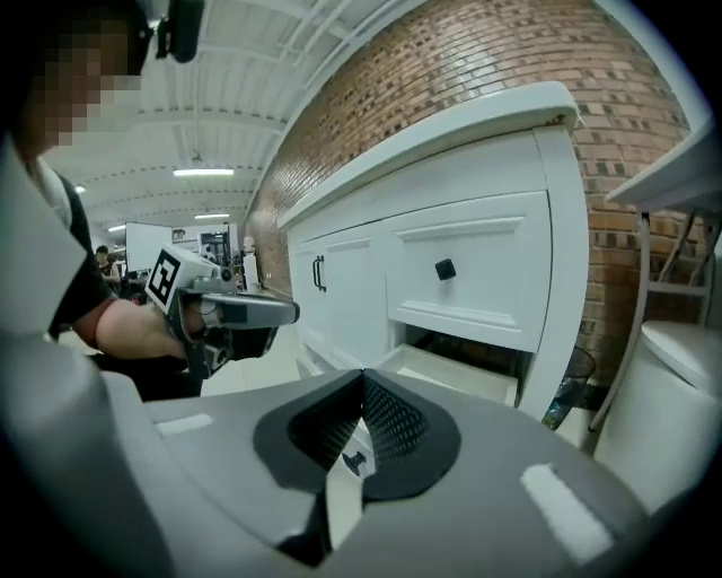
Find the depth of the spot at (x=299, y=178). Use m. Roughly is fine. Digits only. 1.6
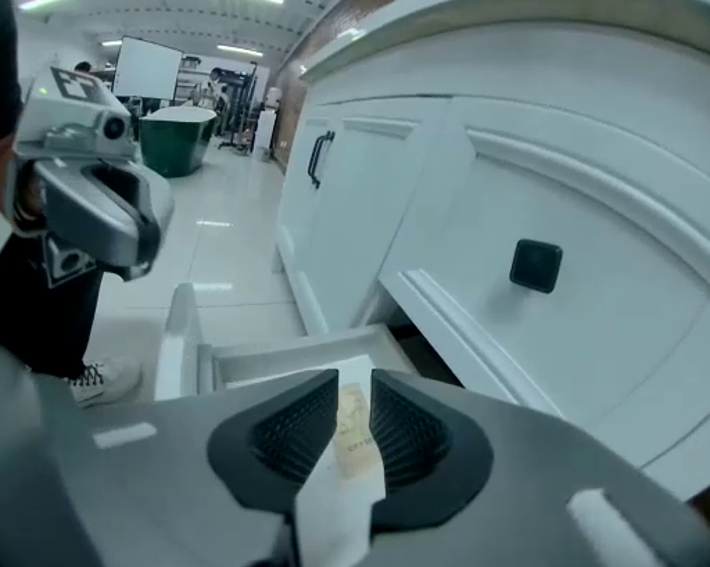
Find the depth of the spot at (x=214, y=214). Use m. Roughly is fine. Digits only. 1.1
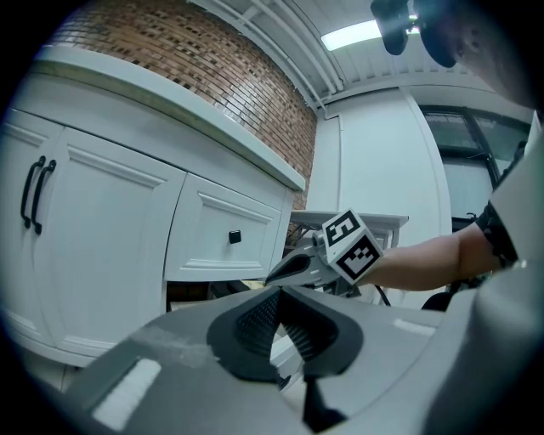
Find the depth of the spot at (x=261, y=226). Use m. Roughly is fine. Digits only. 0.4
